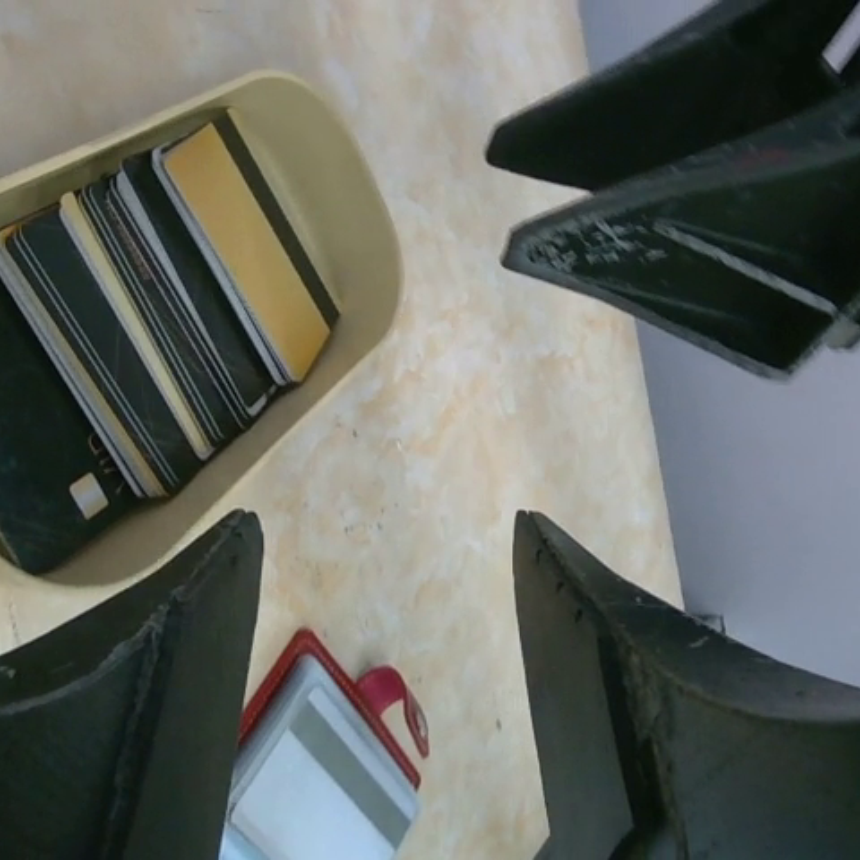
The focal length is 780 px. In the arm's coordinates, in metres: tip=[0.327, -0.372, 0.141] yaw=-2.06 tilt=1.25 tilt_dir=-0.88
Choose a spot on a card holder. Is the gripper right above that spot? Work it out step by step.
Card holder: at (330, 773)
Spot straight below the gripper: (93, 547)
Offset right in the image ≈ 0.106 m
Offset up in the image ≈ -0.078 m
Image right, in the arm's axes = (cos(yaw), sin(yaw)) = (cos(-2.06), sin(-2.06)) = (-0.470, -0.883)
Image up, in the arm's axes = (-sin(yaw), cos(yaw)) = (0.883, -0.470)
Move = offset right · image right + offset up · image up = 0.106 · (-0.470, -0.883) + (-0.078) · (0.883, -0.470) = (-0.119, -0.057) m
New position = tip + move = (0.327, -0.372) + (-0.119, -0.057) = (0.208, -0.429) m
Length of the move = √((-0.119)² + (-0.057)²) = 0.132 m
Lined up (within 0.02 m)? 0.132 ≥ 0.02, so no
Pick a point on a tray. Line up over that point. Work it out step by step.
Tray: at (366, 235)
Spot straight below the gripper: (93, 547)
Offset right in the image ≈ 0.090 m
Offset up in the image ≈ 0.122 m
Image right, in the arm's axes = (cos(yaw), sin(yaw)) = (cos(-2.06), sin(-2.06)) = (-0.470, -0.883)
Image up, in the arm's axes = (-sin(yaw), cos(yaw)) = (0.883, -0.470)
Move = offset right · image right + offset up · image up = 0.090 · (-0.470, -0.883) + 0.122 · (0.883, -0.470) = (0.065, -0.137) m
New position = tip + move = (0.327, -0.372) + (0.065, -0.137) = (0.392, -0.509) m
Length of the move = √(0.065² + (-0.137)²) = 0.152 m
Lined up already (within 0.02 m)? 0.152 ≥ 0.02, so no
